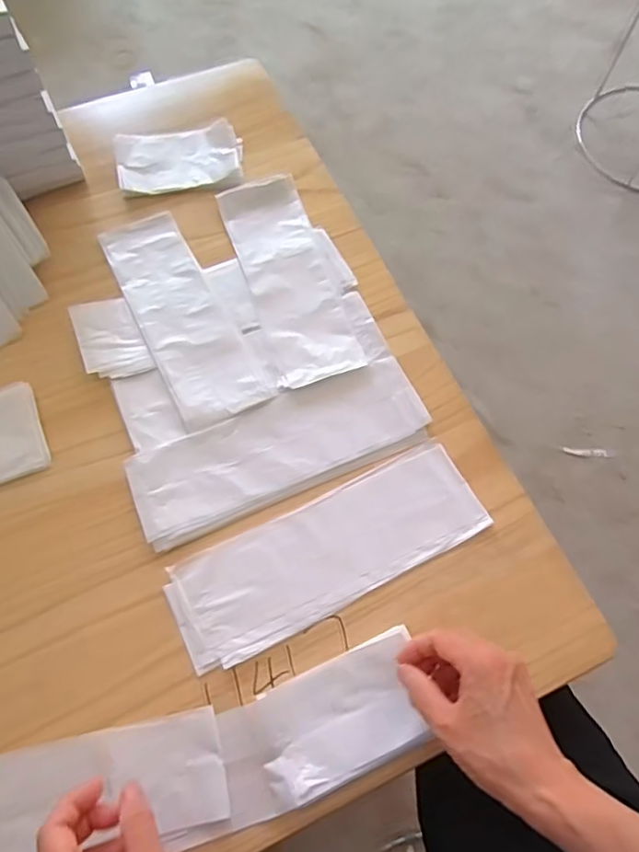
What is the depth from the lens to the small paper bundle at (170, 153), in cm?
65.8
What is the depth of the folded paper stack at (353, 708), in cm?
44.0
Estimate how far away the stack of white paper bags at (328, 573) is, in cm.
50.1
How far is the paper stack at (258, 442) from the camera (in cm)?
53.1
